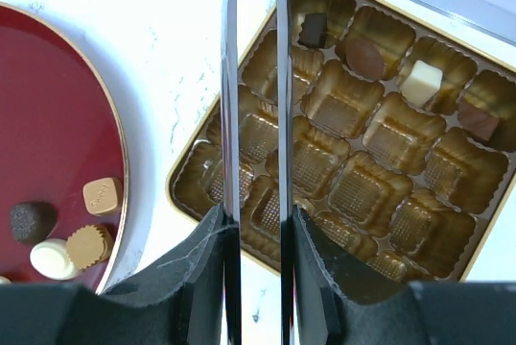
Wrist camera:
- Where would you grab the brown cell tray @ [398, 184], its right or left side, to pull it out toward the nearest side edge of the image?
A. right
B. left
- A
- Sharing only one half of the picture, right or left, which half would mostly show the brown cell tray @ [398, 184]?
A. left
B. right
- B
